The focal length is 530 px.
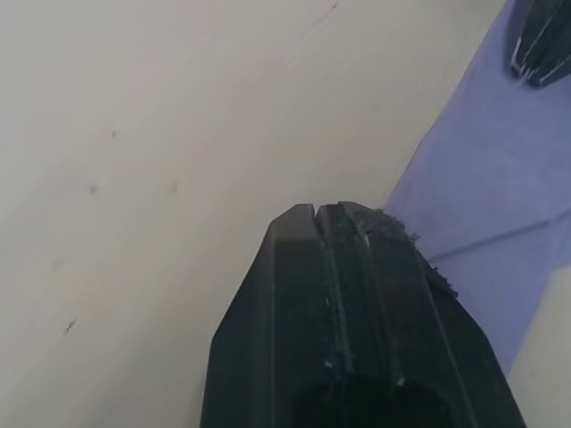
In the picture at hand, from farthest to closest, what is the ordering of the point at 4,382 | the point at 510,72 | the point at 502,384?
the point at 510,72 → the point at 4,382 → the point at 502,384

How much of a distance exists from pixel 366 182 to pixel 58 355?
0.065m

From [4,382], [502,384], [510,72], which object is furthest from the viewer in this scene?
[510,72]

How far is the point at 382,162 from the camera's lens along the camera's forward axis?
0.111 meters

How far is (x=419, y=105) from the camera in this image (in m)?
0.118

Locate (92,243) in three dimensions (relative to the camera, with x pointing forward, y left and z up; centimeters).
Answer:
(10.5, 3.8, -0.6)

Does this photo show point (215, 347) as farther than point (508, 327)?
No

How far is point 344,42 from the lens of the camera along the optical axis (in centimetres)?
12.8

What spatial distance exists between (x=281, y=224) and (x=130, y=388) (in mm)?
38

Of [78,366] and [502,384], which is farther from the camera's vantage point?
[78,366]

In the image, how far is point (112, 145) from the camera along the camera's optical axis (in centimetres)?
11.6

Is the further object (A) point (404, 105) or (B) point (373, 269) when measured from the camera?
(A) point (404, 105)

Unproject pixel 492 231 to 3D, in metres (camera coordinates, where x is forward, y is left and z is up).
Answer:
(0.102, -0.039, -0.003)

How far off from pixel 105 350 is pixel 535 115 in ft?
0.326

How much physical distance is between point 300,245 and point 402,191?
0.134 feet

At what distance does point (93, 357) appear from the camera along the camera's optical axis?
0.094m

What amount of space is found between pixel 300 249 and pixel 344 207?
17mm

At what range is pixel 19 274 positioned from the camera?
103mm

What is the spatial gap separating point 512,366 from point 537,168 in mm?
41

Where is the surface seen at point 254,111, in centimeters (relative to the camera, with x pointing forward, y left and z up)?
(11.9, 0.7, 2.3)

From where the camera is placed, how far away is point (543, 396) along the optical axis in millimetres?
90

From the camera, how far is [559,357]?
93 mm

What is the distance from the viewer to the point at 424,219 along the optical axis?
0.340 feet
